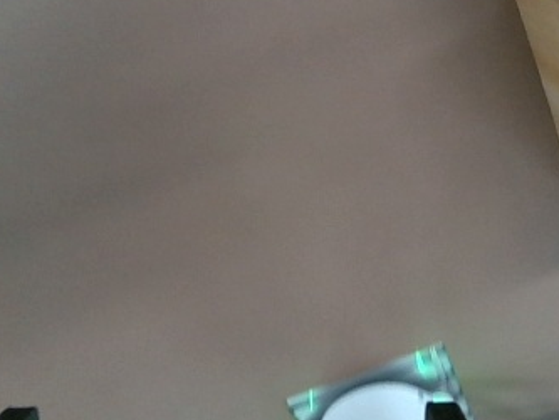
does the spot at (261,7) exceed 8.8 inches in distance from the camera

yes

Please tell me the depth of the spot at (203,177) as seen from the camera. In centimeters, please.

62.2 centimeters

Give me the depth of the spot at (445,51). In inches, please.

22.9 inches

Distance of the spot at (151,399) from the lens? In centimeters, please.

75.0 centimeters

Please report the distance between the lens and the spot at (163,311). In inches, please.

27.3 inches

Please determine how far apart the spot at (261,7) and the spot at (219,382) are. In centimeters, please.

42.0 centimeters

